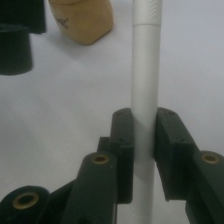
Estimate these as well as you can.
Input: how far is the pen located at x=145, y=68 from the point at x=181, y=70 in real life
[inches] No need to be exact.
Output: Roughly 6 inches.
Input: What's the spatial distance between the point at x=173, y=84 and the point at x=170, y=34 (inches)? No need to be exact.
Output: About 3 inches apart.
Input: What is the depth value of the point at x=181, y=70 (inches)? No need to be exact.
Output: Roughly 9 inches from the viewpoint.
